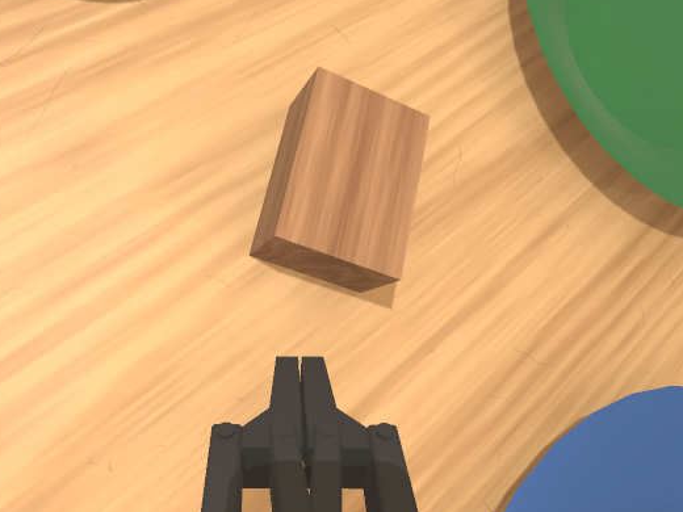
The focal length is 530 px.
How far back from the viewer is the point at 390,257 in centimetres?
17.8

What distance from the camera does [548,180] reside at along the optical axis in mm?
258

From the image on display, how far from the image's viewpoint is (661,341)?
0.266m

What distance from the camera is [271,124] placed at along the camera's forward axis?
20.2 centimetres

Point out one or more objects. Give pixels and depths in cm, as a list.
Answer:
- plate [678,66]: 31.2 cm
- block [343,185]: 17.6 cm

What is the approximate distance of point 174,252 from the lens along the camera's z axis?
6.92 inches

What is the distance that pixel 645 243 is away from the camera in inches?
10.88

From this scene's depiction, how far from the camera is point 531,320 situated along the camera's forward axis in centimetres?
23.6

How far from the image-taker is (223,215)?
0.186 metres

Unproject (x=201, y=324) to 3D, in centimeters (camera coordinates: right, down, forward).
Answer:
(-4.7, 2.3, 17.5)
